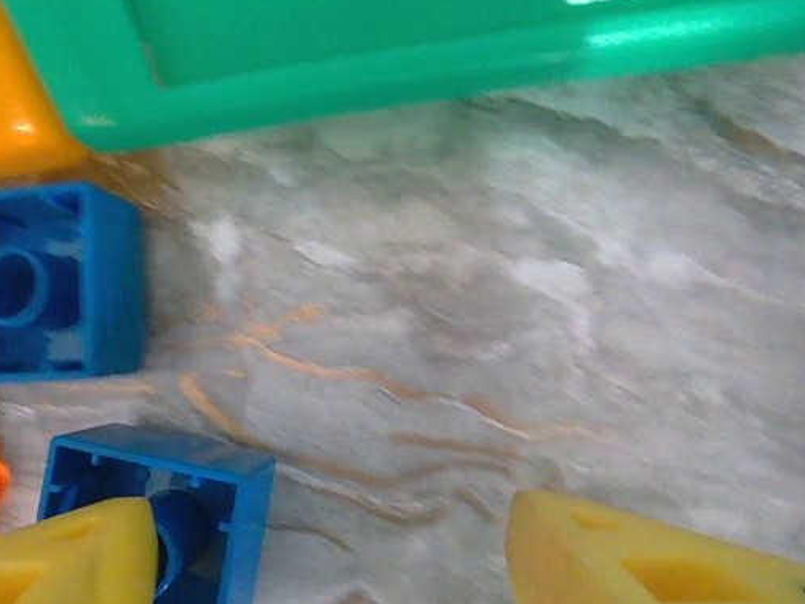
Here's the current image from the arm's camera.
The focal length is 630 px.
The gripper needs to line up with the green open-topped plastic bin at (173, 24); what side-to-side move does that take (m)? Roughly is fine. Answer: Maybe 0.02m to the left.
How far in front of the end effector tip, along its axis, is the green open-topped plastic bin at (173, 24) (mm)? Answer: Roughly 15mm.
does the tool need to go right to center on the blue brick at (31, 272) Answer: no
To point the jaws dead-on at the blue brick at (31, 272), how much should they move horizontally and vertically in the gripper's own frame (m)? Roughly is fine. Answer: Go 0.05m to the left and 0.03m up.
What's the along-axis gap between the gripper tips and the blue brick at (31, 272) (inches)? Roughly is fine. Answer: About 1in, forward only.
